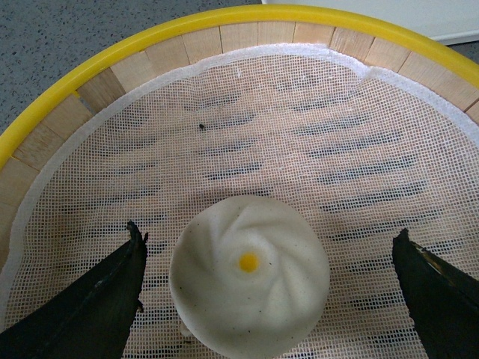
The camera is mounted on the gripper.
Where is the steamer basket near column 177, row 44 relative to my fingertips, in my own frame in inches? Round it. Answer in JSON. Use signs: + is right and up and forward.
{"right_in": -1, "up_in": 2, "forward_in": 3}
